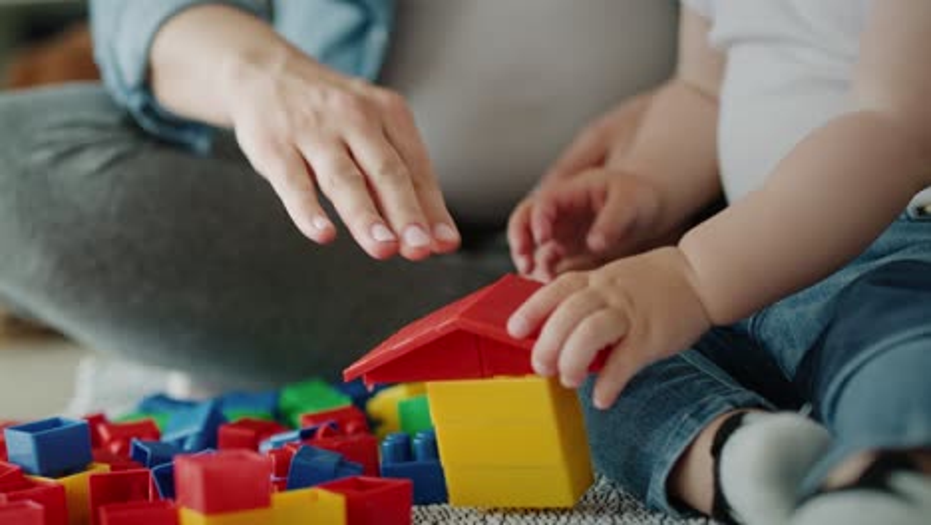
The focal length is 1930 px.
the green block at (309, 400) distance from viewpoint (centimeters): 124
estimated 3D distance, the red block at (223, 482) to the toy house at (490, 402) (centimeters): 15
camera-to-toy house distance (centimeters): 93
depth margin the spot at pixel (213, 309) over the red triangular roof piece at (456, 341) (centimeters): 42
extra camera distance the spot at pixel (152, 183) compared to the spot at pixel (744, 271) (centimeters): 43
